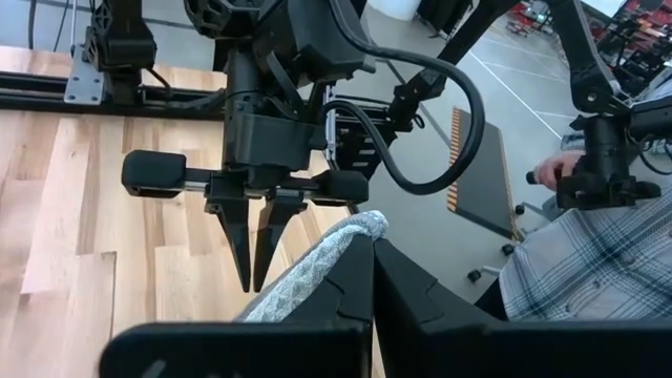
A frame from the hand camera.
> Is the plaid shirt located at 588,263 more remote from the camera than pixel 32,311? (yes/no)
Yes.
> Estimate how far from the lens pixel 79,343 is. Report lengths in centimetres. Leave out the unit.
35.7
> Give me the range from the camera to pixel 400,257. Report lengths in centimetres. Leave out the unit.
8.9
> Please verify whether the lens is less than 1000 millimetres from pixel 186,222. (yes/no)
Yes.
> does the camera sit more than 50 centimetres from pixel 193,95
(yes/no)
Yes.
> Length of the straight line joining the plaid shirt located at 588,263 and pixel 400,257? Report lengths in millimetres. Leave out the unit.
776
